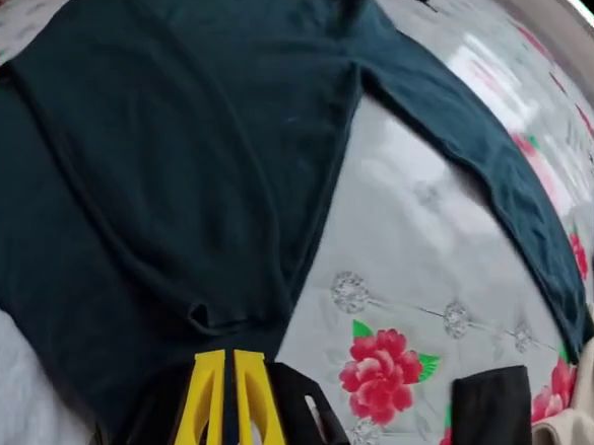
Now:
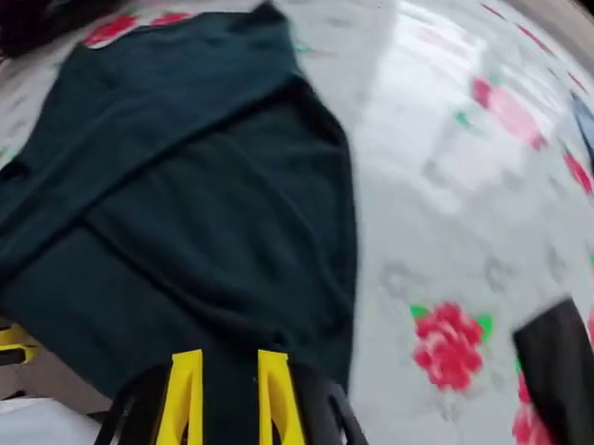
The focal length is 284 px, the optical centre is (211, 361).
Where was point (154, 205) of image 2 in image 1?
[119, 138]
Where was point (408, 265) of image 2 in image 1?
[366, 278]
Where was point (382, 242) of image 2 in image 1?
[345, 246]
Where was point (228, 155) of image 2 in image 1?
[216, 108]
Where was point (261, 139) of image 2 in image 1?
[257, 102]
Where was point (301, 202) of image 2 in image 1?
[273, 177]
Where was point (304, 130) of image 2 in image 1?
[307, 108]
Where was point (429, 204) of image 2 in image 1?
[411, 225]
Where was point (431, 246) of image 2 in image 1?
[397, 268]
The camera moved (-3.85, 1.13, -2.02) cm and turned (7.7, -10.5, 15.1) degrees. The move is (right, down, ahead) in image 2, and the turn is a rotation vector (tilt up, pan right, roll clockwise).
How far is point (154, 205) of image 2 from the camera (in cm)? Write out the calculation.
Match in image 1: (119, 138)
Lens distortion: too large to triangulate
Depth ≈ 31.9 cm
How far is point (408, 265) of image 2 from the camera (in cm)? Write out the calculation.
Match in image 1: (366, 278)
Lens distortion: too large to triangulate
Depth ≈ 26.4 cm
